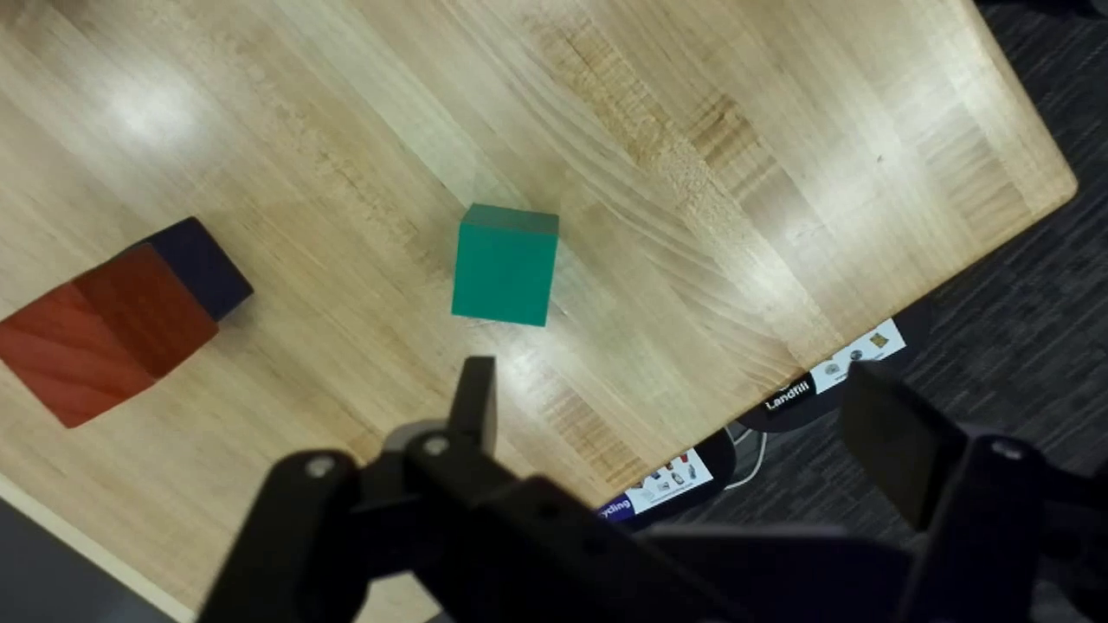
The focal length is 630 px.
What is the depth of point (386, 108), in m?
0.303
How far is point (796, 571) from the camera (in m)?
0.087
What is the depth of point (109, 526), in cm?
41.1
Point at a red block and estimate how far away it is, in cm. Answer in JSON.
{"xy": [95, 338], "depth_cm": 24.3}
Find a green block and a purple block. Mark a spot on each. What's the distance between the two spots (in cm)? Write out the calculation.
Green block: pixel (505, 268), depth: about 28.2 cm
Purple block: pixel (203, 265), depth: about 31.5 cm
Gap across the image: about 15.2 cm
Depth gap = 31.5 - 28.2 = 3.3 cm
Total distance = sqrt(gap across the image^2 + depth gap^2) = sqrt(15.2^2 + 3.3^2) = 15.6 cm
